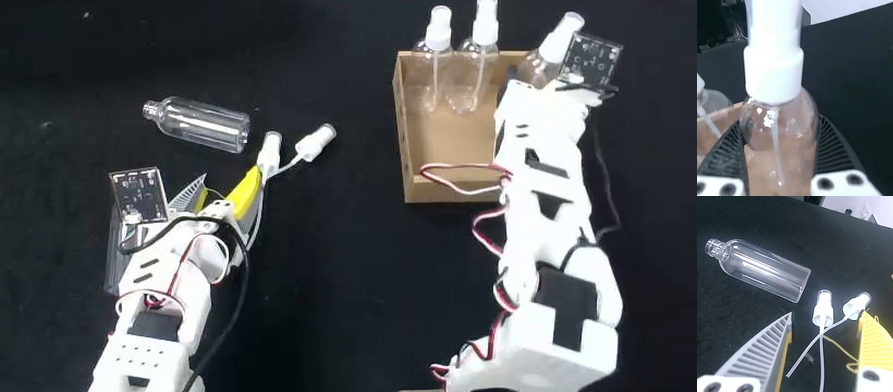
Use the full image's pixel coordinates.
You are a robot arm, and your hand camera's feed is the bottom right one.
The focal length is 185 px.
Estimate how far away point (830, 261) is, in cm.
30.3
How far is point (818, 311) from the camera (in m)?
0.21
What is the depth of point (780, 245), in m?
0.29
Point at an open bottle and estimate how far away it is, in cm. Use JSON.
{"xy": [763, 271], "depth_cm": 20.5}
